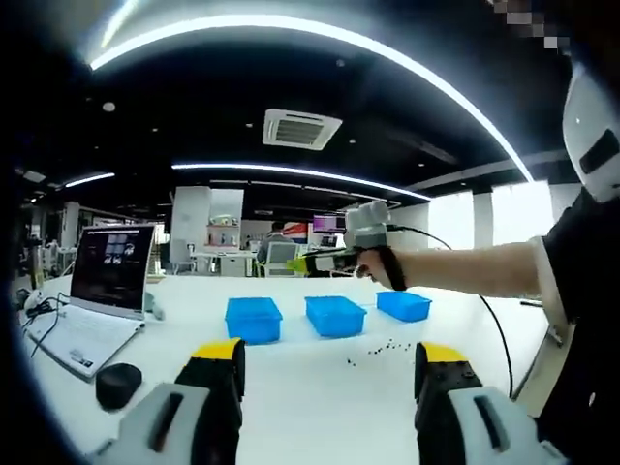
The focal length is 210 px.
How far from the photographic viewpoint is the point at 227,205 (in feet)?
12.592

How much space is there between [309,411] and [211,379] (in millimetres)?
198

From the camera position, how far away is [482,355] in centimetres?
27.7

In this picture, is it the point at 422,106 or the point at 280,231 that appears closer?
the point at 422,106

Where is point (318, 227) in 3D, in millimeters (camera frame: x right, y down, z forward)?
(-105, -421, 3717)

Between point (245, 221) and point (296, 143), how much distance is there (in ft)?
8.766

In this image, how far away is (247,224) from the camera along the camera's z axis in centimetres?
469.8

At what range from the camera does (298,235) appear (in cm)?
472.5

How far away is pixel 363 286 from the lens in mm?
1041

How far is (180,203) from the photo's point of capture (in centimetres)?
409.6

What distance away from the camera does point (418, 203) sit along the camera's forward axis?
4564 millimetres

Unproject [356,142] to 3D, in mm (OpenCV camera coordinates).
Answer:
(497, -1618, 2748)

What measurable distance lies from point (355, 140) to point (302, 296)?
268.2 centimetres

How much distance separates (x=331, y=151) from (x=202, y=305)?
124.08 inches

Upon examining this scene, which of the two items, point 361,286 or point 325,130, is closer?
point 361,286

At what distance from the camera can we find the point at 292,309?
620mm

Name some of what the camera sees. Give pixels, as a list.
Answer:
- open laptop [107, 280]
- black mouse [117, 383]

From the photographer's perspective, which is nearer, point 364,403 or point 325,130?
point 364,403
